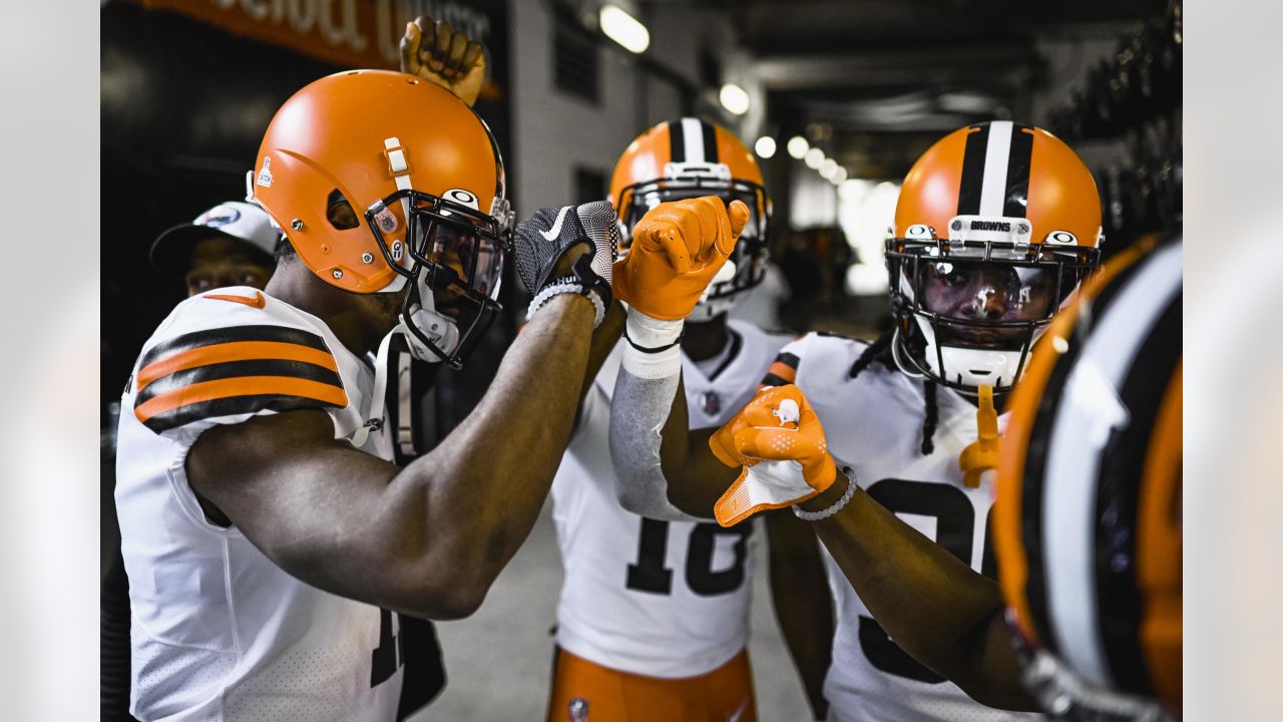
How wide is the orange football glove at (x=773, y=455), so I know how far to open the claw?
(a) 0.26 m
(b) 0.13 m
b
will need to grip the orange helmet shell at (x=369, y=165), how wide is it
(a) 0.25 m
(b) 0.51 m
a
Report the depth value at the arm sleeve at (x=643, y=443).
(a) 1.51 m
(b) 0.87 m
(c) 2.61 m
a
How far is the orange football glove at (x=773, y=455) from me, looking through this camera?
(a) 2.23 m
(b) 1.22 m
b
